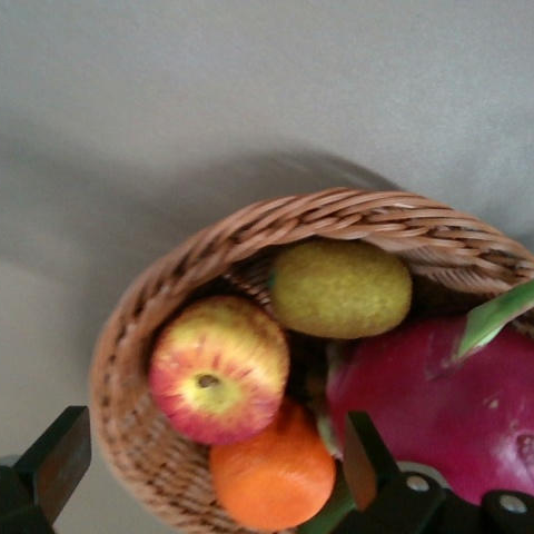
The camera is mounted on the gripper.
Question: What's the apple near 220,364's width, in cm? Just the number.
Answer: 6.6

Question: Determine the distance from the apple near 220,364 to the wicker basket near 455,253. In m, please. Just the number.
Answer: 0.114

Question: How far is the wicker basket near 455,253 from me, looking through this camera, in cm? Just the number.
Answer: 18.5

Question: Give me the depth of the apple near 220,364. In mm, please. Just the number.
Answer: 197

